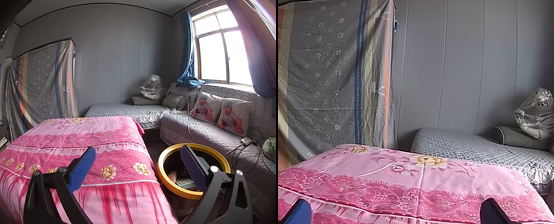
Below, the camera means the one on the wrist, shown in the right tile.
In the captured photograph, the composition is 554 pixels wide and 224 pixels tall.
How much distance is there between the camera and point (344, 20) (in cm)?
152.7

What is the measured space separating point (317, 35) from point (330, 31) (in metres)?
0.120

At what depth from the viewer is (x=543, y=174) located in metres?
1.139

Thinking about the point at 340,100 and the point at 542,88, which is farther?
the point at 542,88

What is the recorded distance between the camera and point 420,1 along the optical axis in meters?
2.025

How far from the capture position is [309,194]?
38.6 cm

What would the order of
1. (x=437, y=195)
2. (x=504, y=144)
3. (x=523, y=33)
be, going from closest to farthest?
(x=437, y=195) → (x=504, y=144) → (x=523, y=33)

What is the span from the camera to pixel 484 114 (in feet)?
6.956

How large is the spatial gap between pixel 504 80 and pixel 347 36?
1.599 m

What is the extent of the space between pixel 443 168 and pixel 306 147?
1.383m

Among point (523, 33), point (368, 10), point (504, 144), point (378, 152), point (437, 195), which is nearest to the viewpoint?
point (437, 195)

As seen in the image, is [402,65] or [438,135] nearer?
[438,135]

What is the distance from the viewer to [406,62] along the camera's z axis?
6.827 ft

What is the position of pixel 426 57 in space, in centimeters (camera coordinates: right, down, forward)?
(11.0, -55.9, 207.7)

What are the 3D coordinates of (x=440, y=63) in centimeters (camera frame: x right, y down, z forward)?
(25.3, -49.8, 208.1)

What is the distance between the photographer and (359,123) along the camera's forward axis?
158.5cm

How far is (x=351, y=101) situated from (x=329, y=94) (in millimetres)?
205

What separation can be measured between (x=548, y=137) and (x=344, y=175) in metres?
2.024

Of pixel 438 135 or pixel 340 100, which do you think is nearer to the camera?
pixel 340 100

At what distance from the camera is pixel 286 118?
1570 millimetres

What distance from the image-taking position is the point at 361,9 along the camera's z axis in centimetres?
152.0

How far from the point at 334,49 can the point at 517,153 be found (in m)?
1.698

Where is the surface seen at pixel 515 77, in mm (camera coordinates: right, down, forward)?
(1081, -404, 2079)
